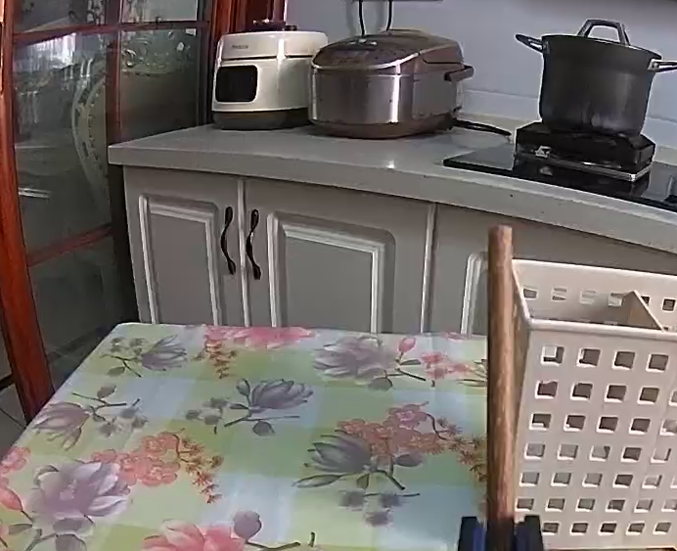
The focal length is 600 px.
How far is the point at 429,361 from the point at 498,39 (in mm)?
1044

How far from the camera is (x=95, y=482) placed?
378 mm

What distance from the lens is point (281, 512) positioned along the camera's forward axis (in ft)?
1.14

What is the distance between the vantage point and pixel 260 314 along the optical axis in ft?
3.80

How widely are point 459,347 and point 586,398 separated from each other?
28.3cm

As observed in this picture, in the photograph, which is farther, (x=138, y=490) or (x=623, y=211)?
(x=623, y=211)

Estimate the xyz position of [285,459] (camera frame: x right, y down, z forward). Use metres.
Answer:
(-0.039, 0.122, 0.397)

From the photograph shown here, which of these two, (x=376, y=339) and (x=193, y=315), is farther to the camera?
(x=193, y=315)

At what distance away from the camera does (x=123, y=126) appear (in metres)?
1.48

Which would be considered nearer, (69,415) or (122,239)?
(69,415)

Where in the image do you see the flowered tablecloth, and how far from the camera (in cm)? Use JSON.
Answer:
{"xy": [133, 489], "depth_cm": 37.0}

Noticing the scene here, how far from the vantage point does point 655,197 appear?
770mm

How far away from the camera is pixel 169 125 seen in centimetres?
161.8

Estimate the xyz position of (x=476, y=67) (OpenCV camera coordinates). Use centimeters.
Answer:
(29.9, -50.2, 135.5)

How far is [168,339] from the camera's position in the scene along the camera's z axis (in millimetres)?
573

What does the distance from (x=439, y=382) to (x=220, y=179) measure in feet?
2.44

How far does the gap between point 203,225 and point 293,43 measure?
0.44 meters

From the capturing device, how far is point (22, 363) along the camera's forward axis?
1282mm
